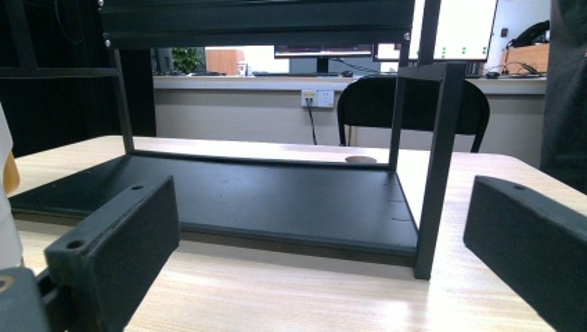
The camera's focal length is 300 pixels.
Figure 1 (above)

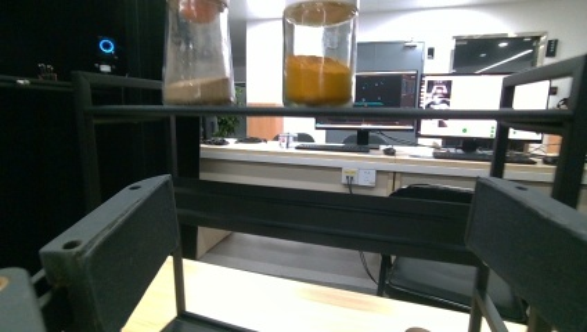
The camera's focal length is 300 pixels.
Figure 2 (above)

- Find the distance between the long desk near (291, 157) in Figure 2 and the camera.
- Approx. 1648 mm.
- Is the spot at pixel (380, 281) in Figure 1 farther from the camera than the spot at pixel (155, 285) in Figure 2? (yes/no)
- No.
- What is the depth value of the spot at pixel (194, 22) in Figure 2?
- Approx. 261 mm.
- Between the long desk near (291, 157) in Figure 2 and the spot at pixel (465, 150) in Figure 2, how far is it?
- Approx. 983 mm.
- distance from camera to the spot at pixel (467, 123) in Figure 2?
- Approx. 1621 mm.
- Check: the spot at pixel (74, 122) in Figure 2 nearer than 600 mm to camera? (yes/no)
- No.
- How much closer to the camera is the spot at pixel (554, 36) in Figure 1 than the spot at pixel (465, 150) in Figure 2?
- 539 mm.
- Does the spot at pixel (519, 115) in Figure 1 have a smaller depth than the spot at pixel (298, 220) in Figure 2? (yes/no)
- No.
